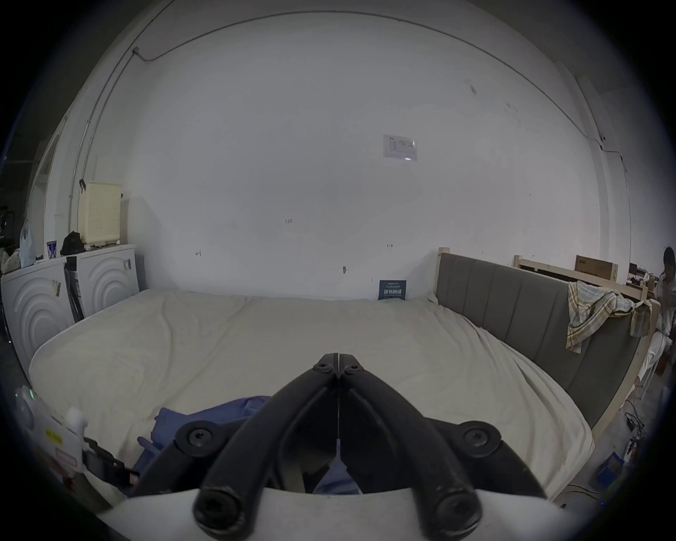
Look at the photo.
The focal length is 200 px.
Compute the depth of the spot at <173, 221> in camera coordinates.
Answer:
42.6 in
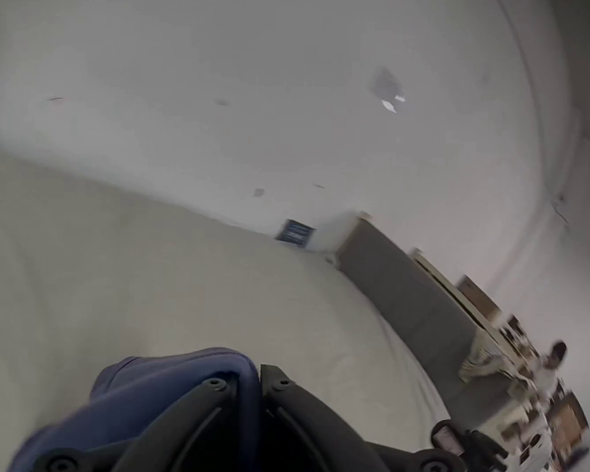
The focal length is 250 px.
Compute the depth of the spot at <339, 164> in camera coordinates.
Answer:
49.1 in
